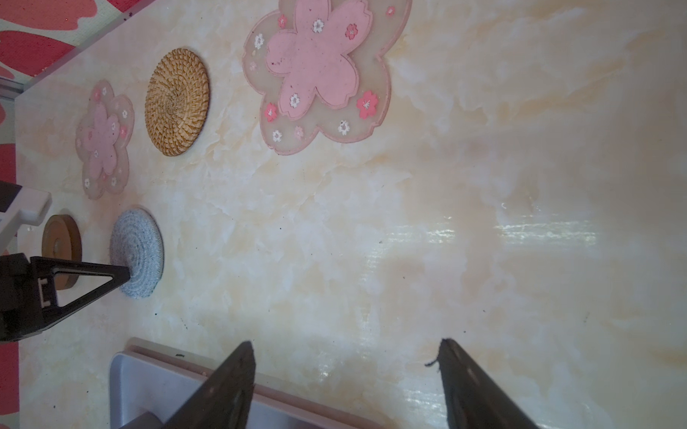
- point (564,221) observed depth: 13.8 cm.
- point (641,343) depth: 12.6 cm.
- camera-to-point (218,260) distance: 25.9 cm.
